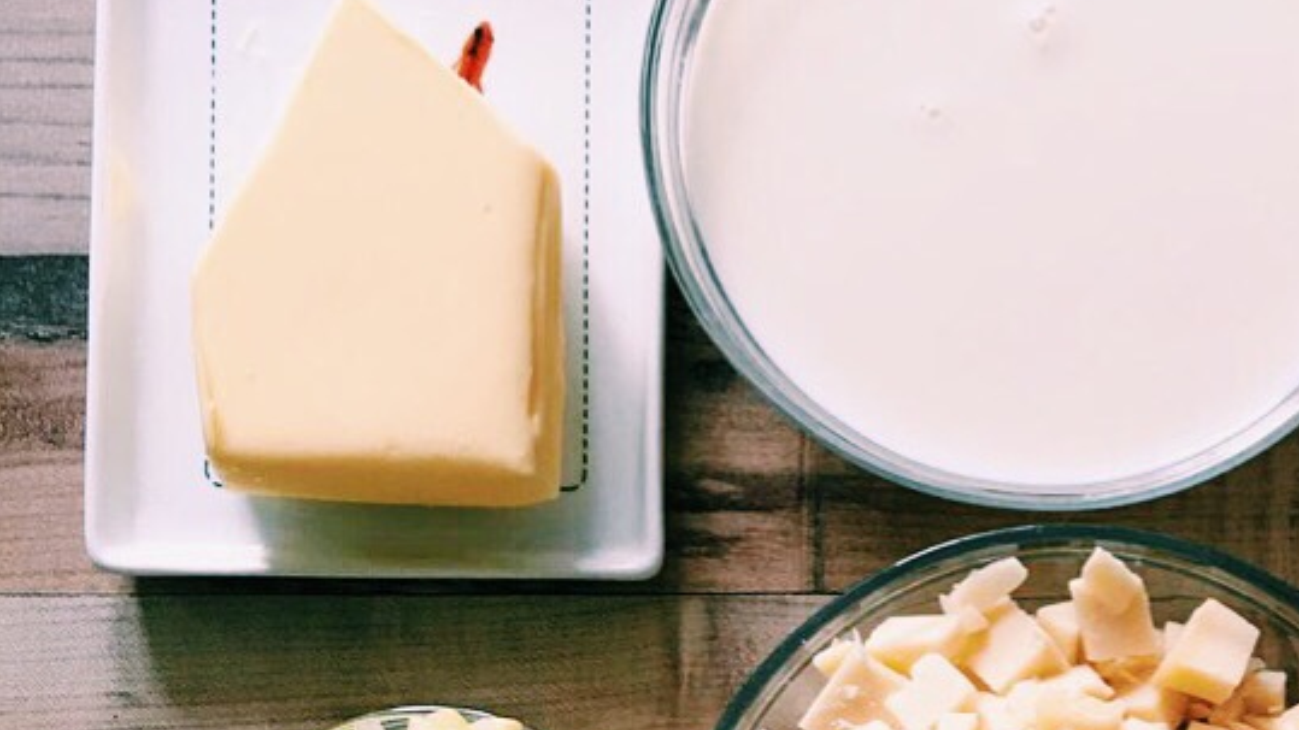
the block of butter located at (386, 292) aperture needed (m) = 0.065
the glass bowl of cream located at (1049, 107)–the block of butter located at (386, 292) distance (m) = 0.126
the white ceramic dish located at (222, 97) distance from lens (m) = 0.630
